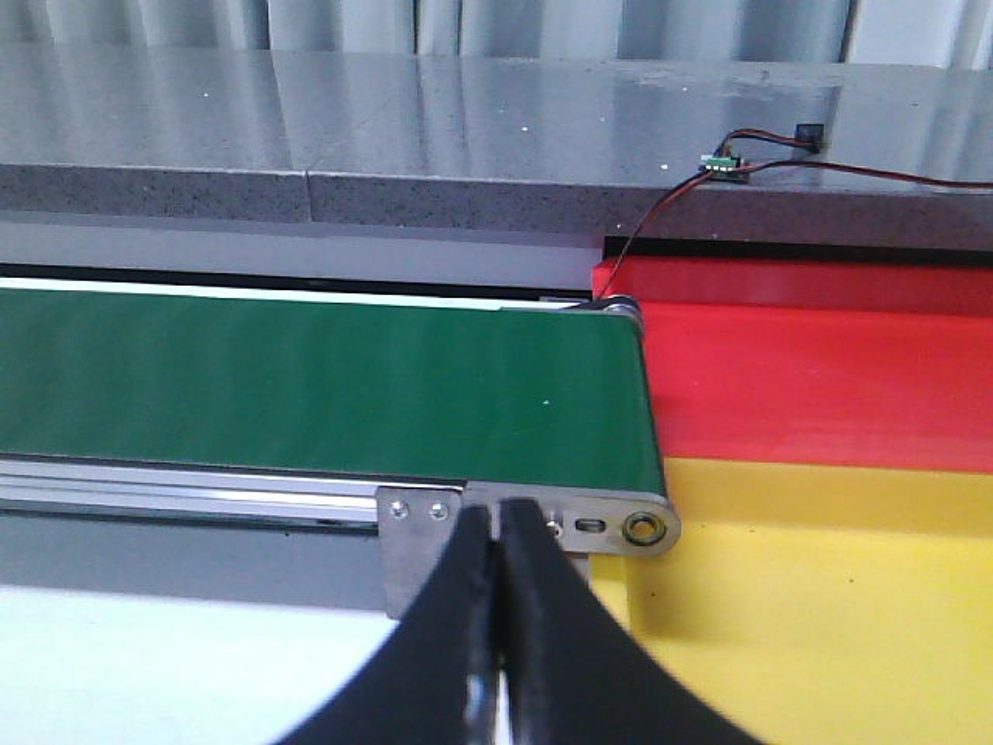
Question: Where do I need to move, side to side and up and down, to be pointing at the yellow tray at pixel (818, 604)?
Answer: right by 13.3 centimetres; down by 14.1 centimetres

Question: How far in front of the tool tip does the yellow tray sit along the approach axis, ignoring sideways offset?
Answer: ~17.0 centimetres

